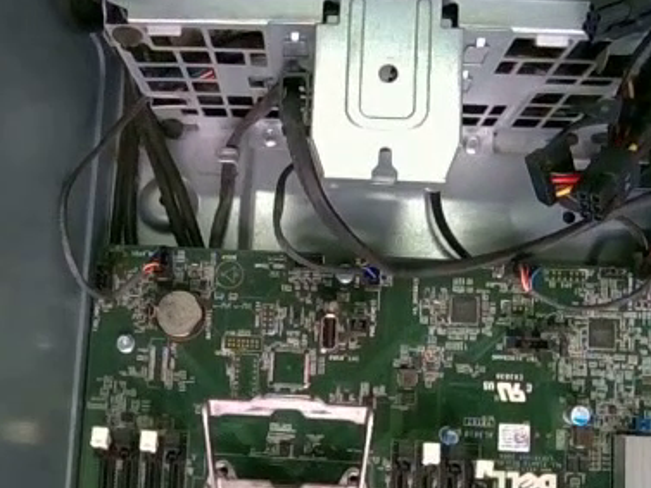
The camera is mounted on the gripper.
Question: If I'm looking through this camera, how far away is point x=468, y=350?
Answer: About 29.5 centimetres.

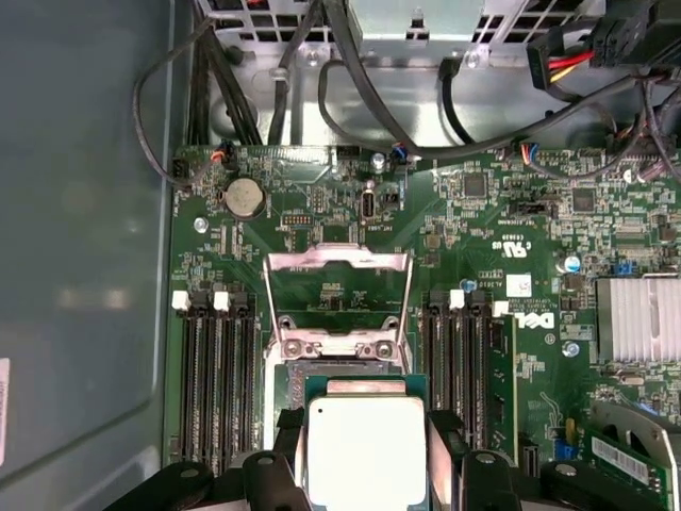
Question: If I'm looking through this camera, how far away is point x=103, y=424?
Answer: About 16.8 centimetres.

